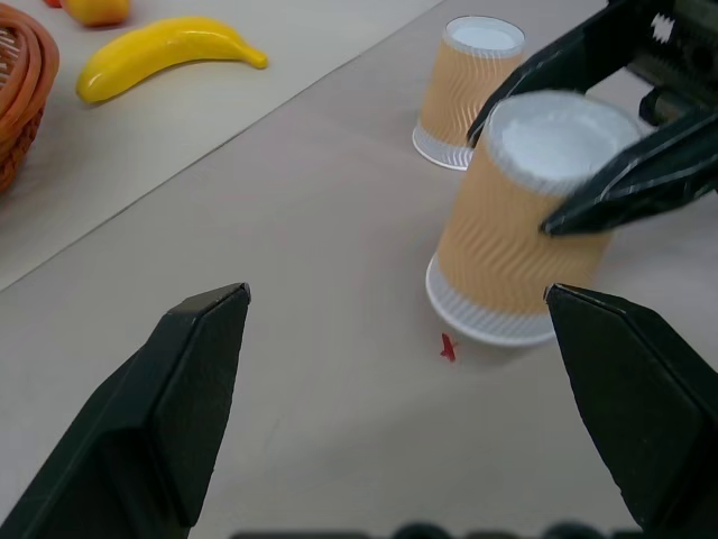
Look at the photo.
Q: What's the distance from my viewpoint to pixel (663,363)?
A: Roughly 6.6 centimetres
Q: Pixel (114,398) or pixel (680,24): which one is farther away from the camera?
A: Pixel (680,24)
Q: between pixel (635,382) and pixel (48,303) which is further from camera
A: Pixel (48,303)
Q: Compare pixel (131,244) with pixel (662,340): which one is closer to the camera?
A: Pixel (662,340)
Q: Length of the straight line joining pixel (114,398) and pixel (662,340)?
A: Roughly 8.3 centimetres
